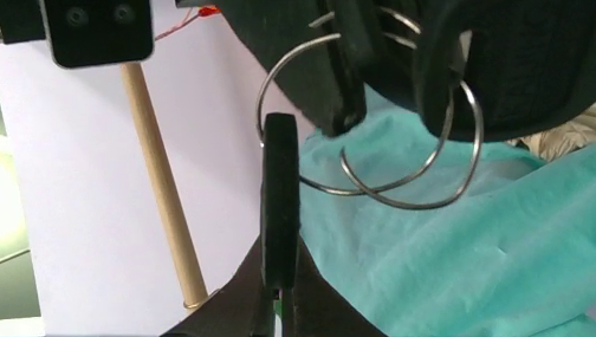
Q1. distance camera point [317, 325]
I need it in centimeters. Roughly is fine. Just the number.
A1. 8

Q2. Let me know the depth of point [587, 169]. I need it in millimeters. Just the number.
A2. 464

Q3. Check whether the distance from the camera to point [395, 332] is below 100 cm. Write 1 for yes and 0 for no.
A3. 1

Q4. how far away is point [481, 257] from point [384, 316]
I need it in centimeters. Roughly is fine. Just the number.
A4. 10

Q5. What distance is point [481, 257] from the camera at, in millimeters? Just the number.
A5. 454

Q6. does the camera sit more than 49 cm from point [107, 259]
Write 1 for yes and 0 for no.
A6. 1

